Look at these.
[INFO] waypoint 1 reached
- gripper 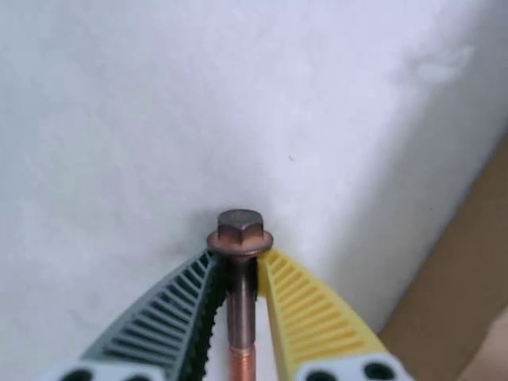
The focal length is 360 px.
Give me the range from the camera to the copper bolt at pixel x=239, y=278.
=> roughly 12.0 centimeters
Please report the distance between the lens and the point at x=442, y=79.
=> roughly 13.3 centimeters
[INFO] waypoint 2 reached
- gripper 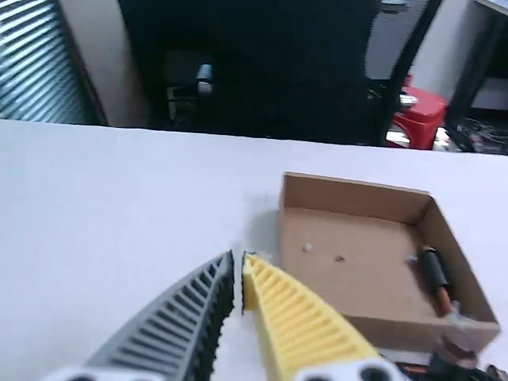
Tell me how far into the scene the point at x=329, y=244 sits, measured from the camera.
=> roughly 37.9 centimeters
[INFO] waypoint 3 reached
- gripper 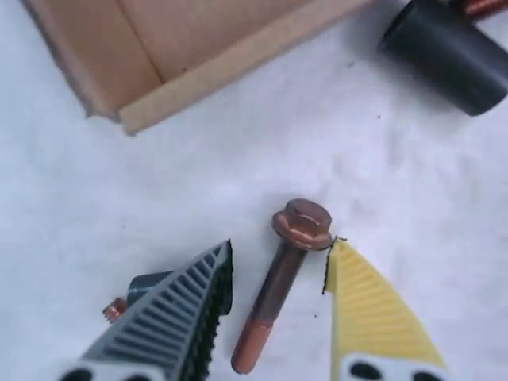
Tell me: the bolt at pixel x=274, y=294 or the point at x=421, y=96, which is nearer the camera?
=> the point at x=421, y=96
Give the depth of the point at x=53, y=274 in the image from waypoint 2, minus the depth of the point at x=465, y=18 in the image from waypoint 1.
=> 16.6 centimeters
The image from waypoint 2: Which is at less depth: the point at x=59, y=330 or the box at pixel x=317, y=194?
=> the point at x=59, y=330
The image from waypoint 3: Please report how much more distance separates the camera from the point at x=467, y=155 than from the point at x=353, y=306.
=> roughly 3.8 centimeters
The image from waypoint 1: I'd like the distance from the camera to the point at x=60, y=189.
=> roughly 14.1 centimeters
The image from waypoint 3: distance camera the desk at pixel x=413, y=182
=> roughly 14.0 centimeters
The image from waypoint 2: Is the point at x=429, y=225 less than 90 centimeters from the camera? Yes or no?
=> yes
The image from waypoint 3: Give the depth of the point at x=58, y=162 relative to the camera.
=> roughly 14.1 centimeters
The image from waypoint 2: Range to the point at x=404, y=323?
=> roughly 27.6 centimeters
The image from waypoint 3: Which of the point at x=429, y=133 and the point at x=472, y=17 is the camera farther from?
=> the point at x=429, y=133
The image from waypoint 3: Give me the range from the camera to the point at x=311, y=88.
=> roughly 12.6 centimeters
